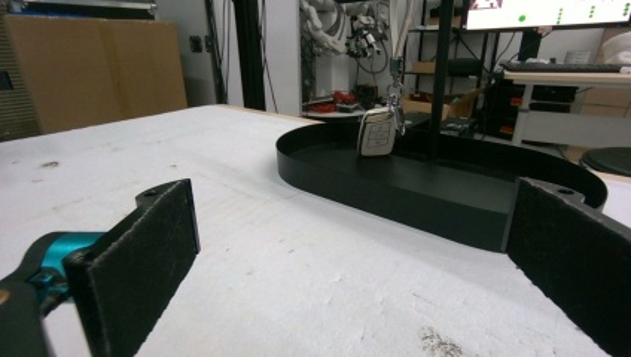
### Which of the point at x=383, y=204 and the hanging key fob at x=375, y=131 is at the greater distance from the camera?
the hanging key fob at x=375, y=131

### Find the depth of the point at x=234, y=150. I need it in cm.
41.9 cm

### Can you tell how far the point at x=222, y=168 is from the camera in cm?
36.4 cm

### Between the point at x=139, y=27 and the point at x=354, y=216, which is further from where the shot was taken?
the point at x=139, y=27

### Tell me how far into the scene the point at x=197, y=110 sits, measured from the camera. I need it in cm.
67.2 cm

